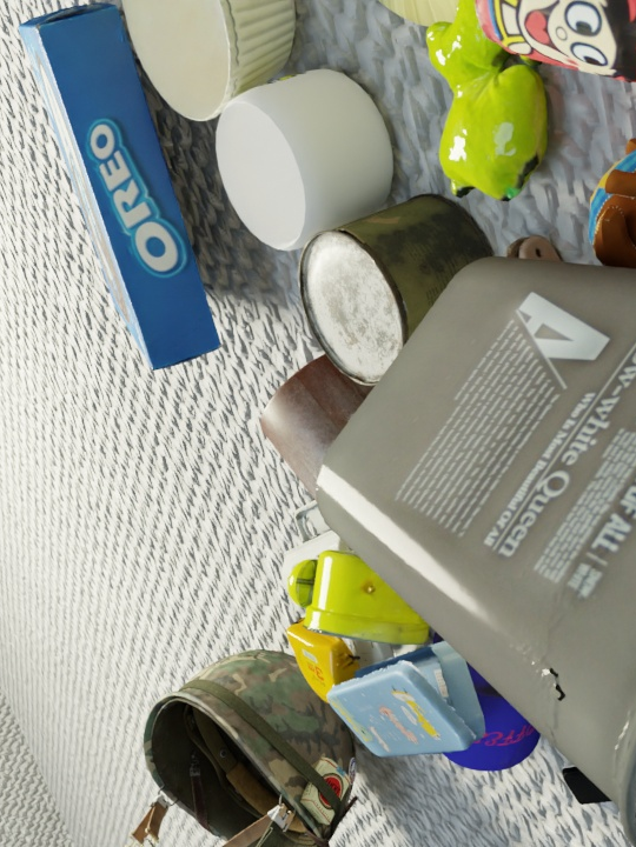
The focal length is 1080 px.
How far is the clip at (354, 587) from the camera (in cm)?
83.8
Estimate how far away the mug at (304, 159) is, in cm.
63.9
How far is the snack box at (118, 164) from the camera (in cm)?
78.7
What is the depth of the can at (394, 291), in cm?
61.0
